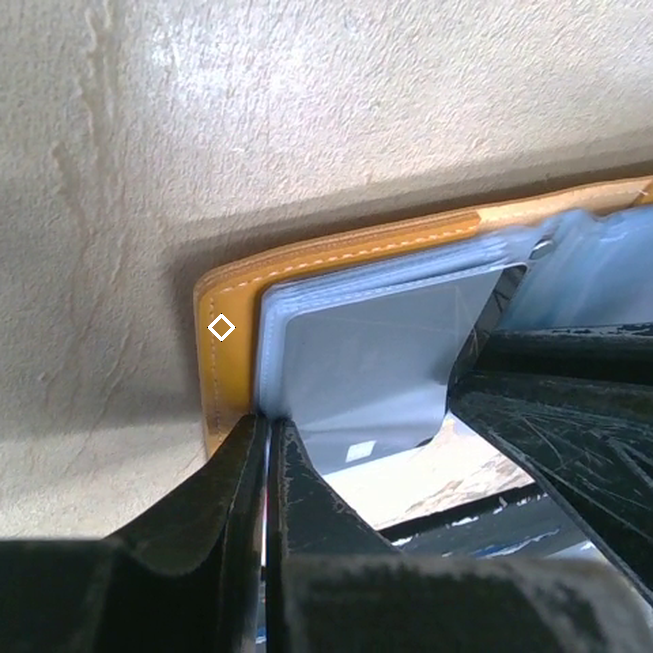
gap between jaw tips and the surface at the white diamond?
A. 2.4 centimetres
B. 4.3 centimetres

B

